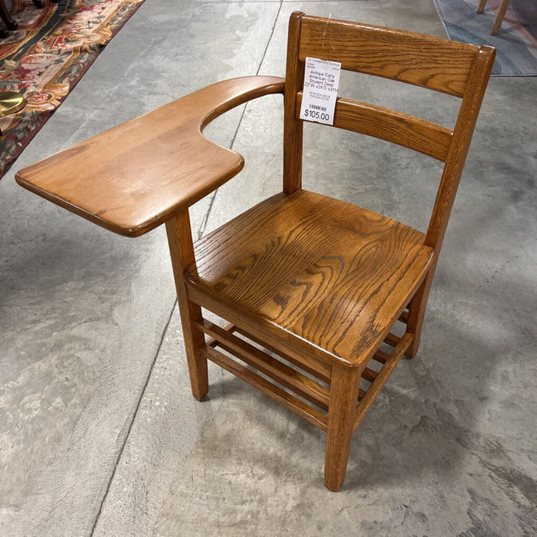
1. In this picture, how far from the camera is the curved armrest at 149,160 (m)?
1.11 metres.
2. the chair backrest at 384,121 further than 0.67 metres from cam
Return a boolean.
True
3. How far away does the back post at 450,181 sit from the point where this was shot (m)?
1.23 metres.
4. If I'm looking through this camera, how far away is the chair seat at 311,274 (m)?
1.26 metres.
